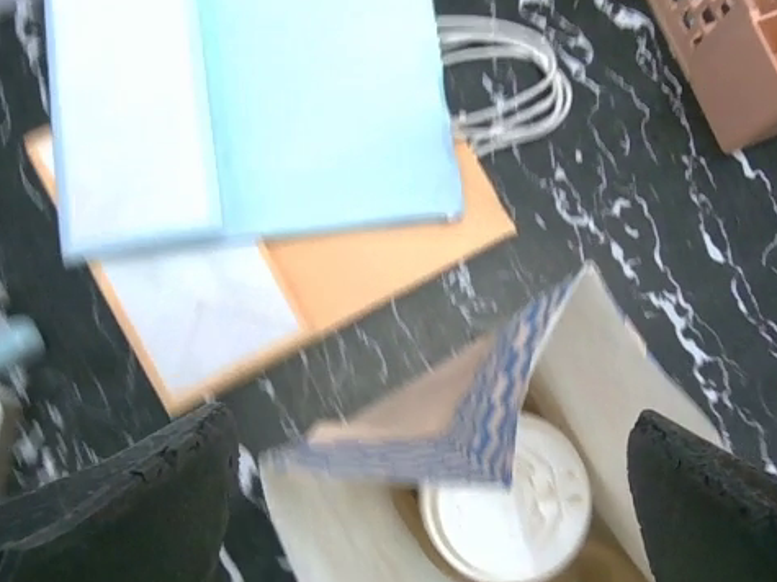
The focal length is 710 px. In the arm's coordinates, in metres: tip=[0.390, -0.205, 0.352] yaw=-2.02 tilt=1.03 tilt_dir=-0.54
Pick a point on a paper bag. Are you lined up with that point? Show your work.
Paper bag: at (563, 362)
Going straight down, the gripper lands at: (366, 430)
Offset right in the picture ≈ 0.098 m
Offset up in the picture ≈ 0.035 m
Picture right, in the arm's axes = (cos(yaw), sin(yaw)) = (cos(-2.02), sin(-2.02)) = (-0.434, -0.901)
Picture up, in the arm's axes = (-sin(yaw), cos(yaw)) = (0.901, -0.434)
Move = offset right × picture right + offset up × picture up = 0.098 × (-0.434, -0.901) + 0.035 × (0.901, -0.434) = (-0.011, -0.103) m
Target = tip + move = (0.390, -0.205) + (-0.011, -0.103) = (0.379, -0.308) m
Distance to move = √((-0.011)² + (-0.103)²) = 0.104 m
Lined up (within 0.02 m)? 0.104 ≥ 0.02, so no
